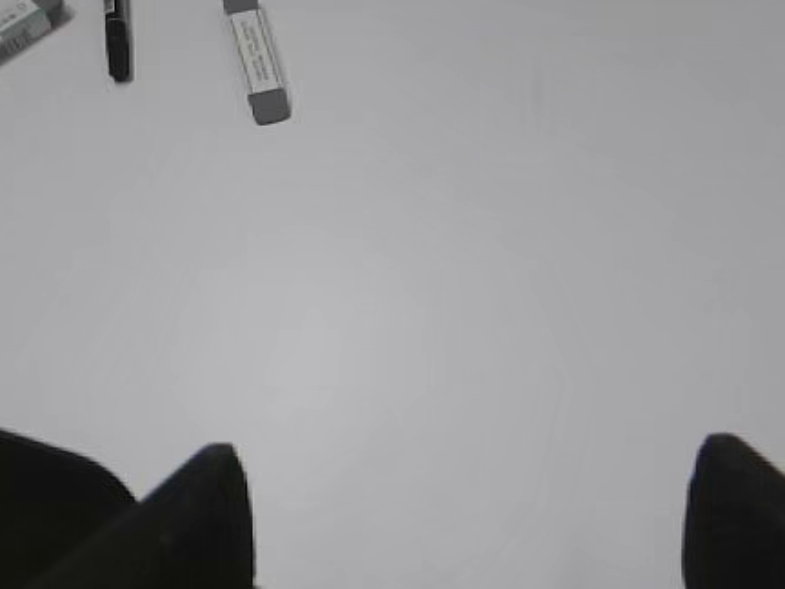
[INFO] forward gap from fingertips along the gripper's axis to the black pen: 0.304 meters
[INFO] fingertips → the grey-and-white eraser at <268, 97>: 0.295 meters
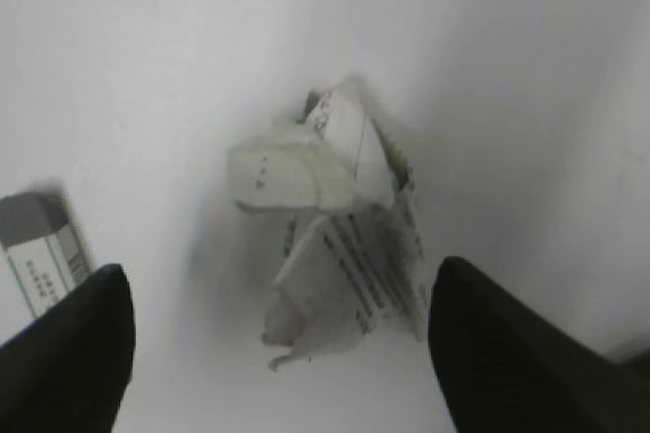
[INFO] forward gap from fingertips along the gripper's axis to the grey-and-white eraser: 0.032 meters
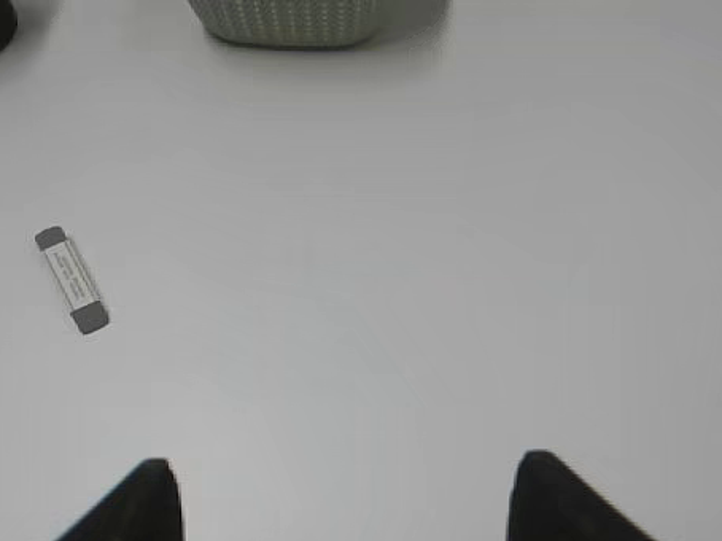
[INFO] forward gap from fingertips along the gripper's axis to the grey-and-white eraser at <65, 263>: 0.292 meters
